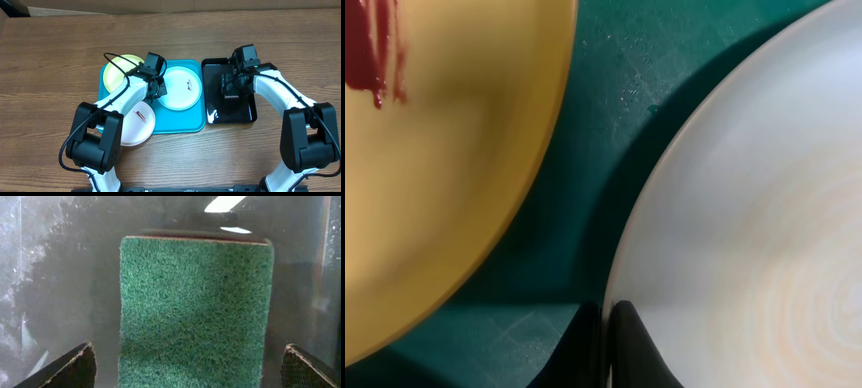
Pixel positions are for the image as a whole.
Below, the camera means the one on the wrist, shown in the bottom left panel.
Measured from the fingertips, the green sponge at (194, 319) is 1.5 centimeters away.
